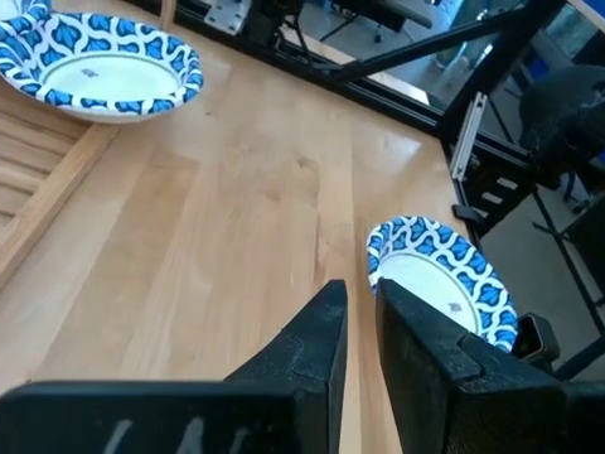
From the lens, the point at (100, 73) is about 45.0 cm away.
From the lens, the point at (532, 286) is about 202.0 cm away.
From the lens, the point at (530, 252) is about 222.4 cm away.
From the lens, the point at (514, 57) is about 60.9 cm away.
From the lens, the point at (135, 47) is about 47.3 cm away.
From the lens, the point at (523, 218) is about 246.1 cm away.
